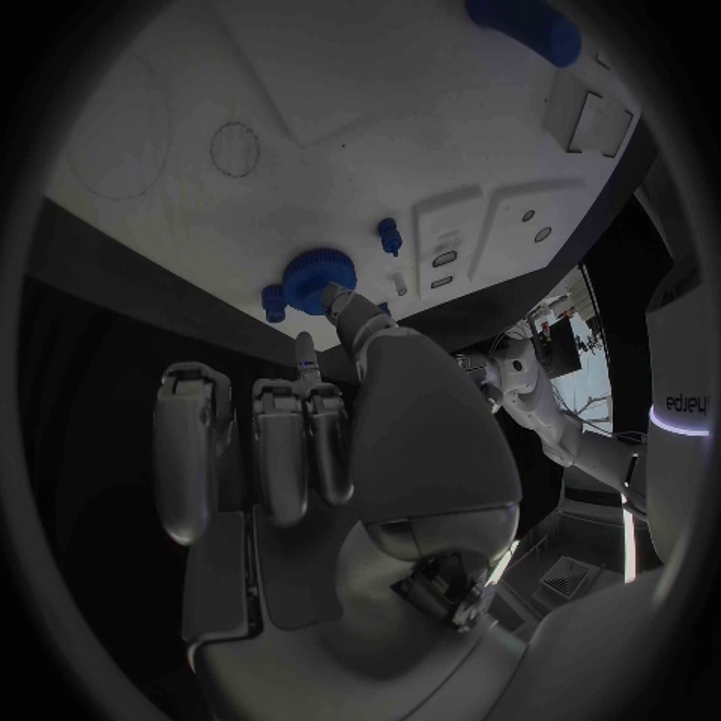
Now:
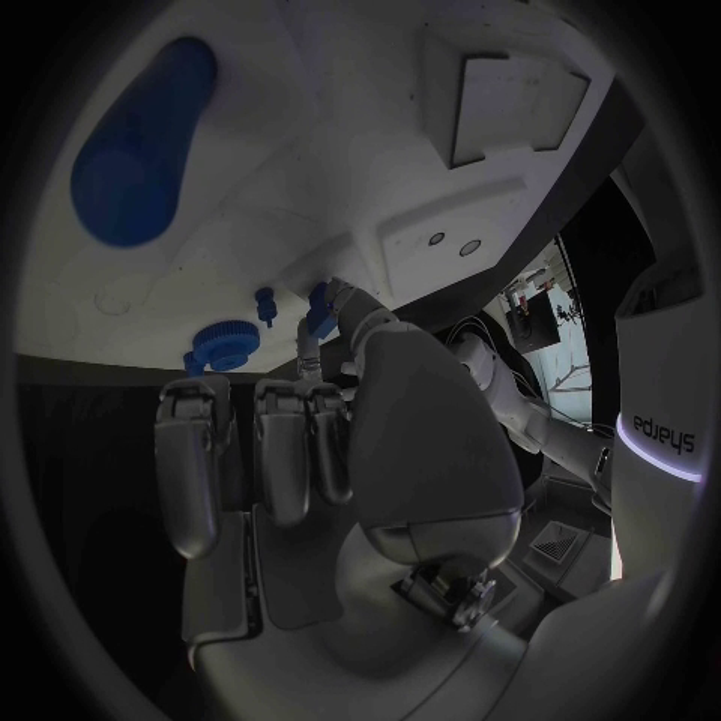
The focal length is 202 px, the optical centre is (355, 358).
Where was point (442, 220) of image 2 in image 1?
[537, 198]
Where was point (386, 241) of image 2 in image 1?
[502, 203]
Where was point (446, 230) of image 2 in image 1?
[536, 210]
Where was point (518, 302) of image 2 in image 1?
[541, 329]
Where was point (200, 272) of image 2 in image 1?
[358, 161]
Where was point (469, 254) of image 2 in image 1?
[540, 242]
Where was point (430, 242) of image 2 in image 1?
[523, 218]
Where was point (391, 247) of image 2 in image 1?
[501, 211]
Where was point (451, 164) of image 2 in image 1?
[567, 148]
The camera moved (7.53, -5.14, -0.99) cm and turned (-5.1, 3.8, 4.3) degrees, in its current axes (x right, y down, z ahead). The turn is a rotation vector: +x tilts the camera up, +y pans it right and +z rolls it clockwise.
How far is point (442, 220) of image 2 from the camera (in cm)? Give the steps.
In image 1: (537, 198)
Lens distortion: too large to triangulate
Depth by eye ~ 11.2 cm
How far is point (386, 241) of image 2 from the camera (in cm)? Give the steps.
In image 1: (502, 203)
Lens distortion: too large to triangulate
Depth by eye ~ 11.8 cm
